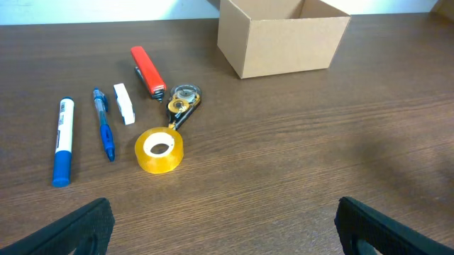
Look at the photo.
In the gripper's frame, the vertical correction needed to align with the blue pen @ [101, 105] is 38 mm down.
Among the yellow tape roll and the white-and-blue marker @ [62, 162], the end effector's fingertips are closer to the yellow tape roll.
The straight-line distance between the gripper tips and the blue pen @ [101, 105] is 283 mm.
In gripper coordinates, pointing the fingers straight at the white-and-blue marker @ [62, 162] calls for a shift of 174 mm to the left and 67 mm down.
